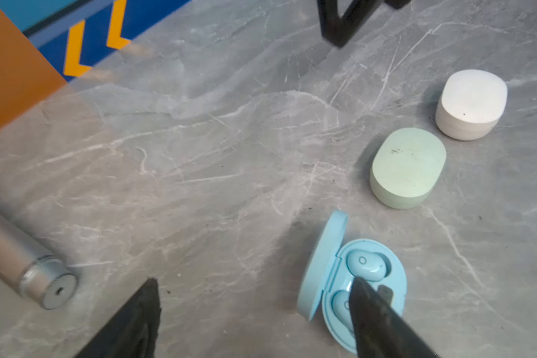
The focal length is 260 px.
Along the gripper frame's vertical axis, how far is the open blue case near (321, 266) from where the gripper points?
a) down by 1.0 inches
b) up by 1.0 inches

a

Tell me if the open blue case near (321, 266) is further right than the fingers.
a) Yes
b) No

a

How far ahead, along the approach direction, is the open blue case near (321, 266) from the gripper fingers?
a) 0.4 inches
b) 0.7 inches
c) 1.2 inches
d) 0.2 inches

c

